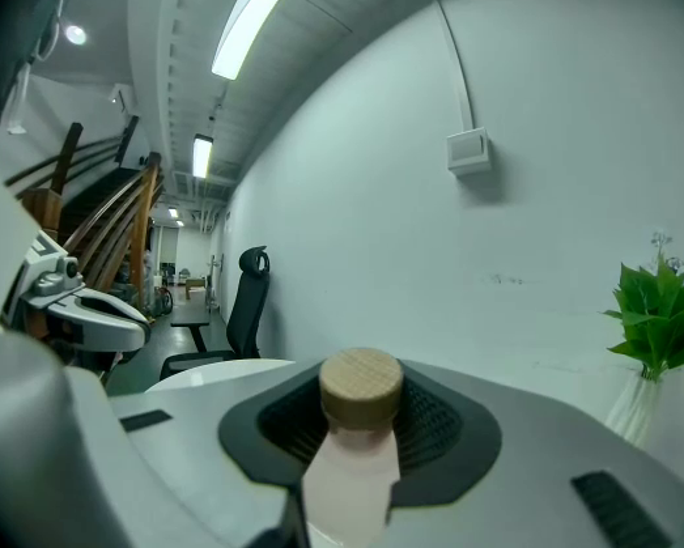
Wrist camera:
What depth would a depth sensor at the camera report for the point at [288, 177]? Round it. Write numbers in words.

one hundred sixteen centimetres

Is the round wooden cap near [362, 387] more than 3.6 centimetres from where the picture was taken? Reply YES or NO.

YES

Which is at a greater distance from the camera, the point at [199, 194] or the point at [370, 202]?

the point at [199, 194]

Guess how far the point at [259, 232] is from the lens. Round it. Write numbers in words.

one hundred fifty-seven centimetres

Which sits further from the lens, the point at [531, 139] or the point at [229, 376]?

the point at [229, 376]

